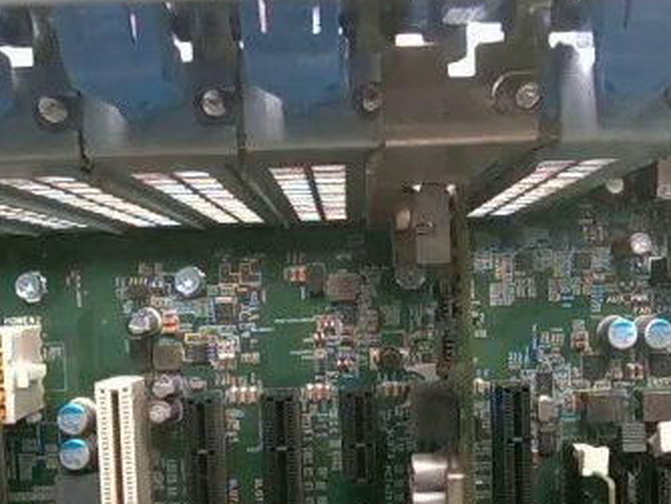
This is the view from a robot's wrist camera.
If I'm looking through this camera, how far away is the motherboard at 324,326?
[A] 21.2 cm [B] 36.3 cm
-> A
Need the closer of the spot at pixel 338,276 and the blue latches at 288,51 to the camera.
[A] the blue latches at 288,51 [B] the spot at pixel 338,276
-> A
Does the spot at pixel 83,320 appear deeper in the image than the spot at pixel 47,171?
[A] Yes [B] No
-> A
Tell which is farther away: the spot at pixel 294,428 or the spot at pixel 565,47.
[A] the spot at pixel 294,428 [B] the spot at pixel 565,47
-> A
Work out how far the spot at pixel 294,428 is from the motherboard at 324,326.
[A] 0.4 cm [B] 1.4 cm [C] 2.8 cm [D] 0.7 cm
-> C
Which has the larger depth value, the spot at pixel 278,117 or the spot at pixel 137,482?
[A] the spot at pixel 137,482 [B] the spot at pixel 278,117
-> A
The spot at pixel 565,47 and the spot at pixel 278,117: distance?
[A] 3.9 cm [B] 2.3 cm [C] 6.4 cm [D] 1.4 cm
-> A
